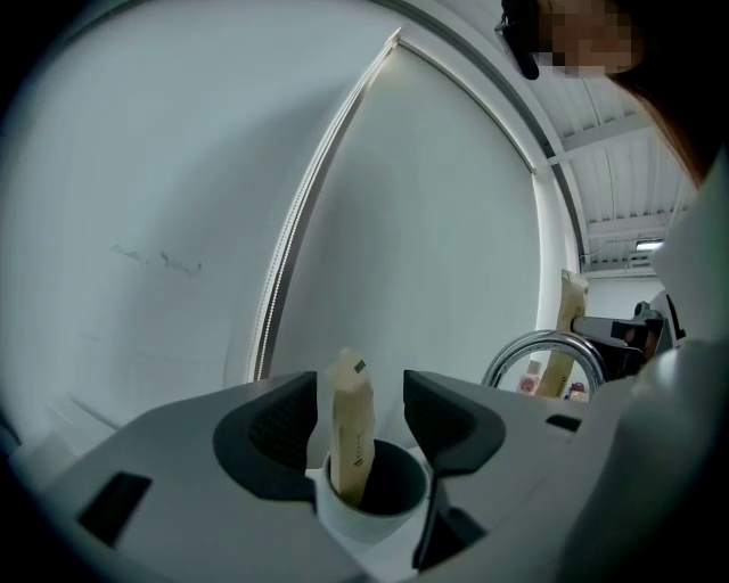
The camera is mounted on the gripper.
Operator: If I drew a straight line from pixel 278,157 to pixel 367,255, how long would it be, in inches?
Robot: About 10 in apart.
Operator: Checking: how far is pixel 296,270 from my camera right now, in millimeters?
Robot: Around 303 mm.
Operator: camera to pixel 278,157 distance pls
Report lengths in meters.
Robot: Roughly 0.24 m.
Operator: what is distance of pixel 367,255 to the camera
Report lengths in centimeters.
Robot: The camera is 36 cm from pixel 367,255.
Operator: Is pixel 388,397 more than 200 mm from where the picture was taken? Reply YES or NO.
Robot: YES
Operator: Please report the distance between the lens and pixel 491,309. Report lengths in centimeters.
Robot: Approximately 58 cm.
